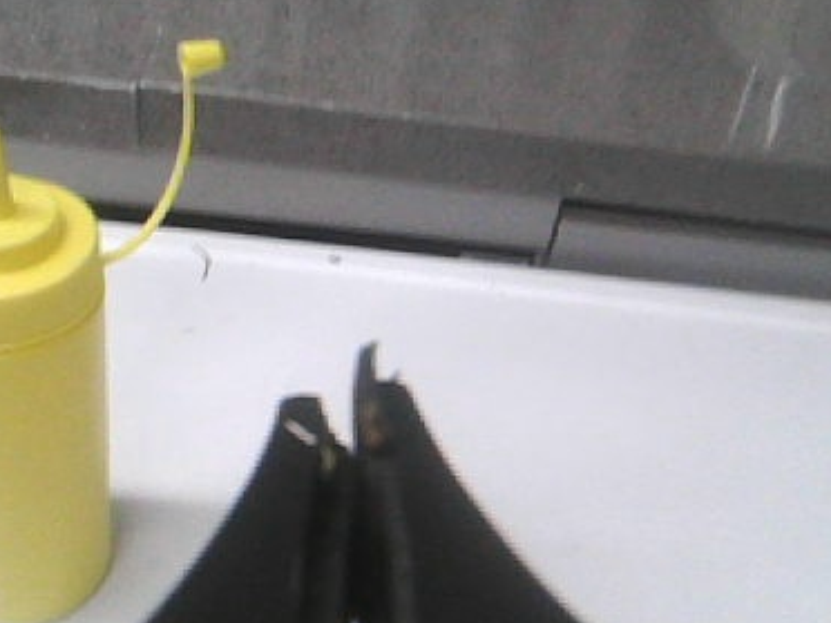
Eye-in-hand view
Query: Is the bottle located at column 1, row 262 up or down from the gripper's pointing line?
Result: down
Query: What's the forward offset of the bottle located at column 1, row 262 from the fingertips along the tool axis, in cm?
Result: 18.8
